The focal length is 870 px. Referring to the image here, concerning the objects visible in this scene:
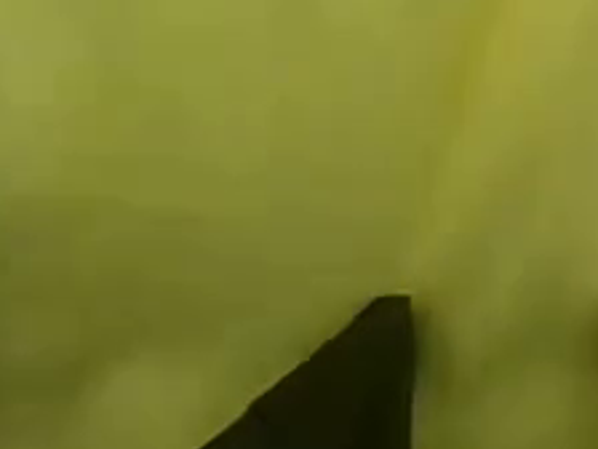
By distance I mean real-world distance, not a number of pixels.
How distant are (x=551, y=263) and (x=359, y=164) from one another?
31 mm

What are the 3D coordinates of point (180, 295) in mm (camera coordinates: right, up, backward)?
(-15, -9, -118)

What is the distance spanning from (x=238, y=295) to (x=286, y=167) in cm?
1.8

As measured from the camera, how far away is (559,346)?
12.1cm

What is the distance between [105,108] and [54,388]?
0.04m

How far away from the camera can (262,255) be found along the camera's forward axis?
11.9 cm

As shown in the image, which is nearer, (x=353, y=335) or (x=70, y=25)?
(x=353, y=335)

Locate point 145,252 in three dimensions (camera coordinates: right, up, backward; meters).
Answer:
(-0.019, -0.004, -0.118)

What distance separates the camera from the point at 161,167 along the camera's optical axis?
0.12 metres

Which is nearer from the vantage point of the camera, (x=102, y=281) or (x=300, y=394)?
(x=300, y=394)

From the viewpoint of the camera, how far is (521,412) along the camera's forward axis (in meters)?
0.12

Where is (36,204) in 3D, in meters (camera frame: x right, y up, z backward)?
(-0.033, 0.003, -0.117)

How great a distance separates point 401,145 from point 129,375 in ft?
0.15

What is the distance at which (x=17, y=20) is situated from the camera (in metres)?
0.12

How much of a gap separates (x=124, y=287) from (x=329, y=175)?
31 millimetres

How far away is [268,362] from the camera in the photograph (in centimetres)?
11.8

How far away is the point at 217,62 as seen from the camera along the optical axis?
11.9 cm

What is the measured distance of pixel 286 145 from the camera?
12.0 cm

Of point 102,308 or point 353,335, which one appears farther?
point 102,308

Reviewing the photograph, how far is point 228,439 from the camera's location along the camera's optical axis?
71 millimetres
